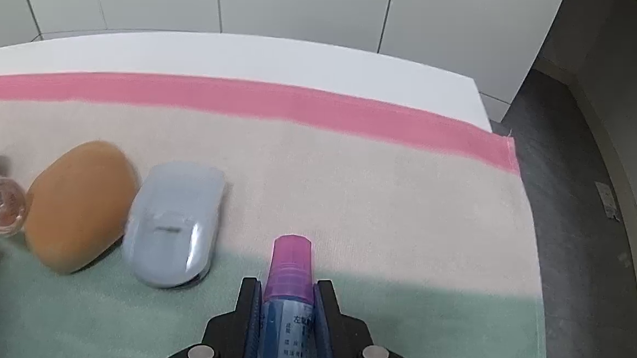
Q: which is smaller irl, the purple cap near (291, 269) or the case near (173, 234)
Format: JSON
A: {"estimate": "purple cap"}
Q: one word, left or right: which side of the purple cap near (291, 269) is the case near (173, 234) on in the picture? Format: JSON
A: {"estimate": "left"}
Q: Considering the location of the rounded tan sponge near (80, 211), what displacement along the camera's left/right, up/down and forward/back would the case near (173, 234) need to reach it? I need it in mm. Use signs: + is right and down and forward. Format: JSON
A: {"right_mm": -44, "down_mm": -9, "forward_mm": -2}
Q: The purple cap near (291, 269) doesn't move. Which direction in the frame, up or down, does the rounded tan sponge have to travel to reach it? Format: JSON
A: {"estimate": "down"}
